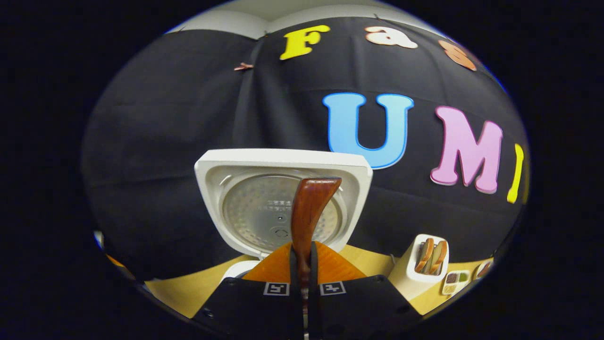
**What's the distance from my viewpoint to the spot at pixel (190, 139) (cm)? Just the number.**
51.8

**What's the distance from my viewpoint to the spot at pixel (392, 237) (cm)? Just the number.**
47.1

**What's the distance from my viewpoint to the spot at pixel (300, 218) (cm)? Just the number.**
9.9

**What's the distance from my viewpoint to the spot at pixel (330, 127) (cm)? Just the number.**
50.9

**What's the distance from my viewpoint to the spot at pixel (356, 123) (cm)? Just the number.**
47.3

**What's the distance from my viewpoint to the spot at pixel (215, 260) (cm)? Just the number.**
74.2

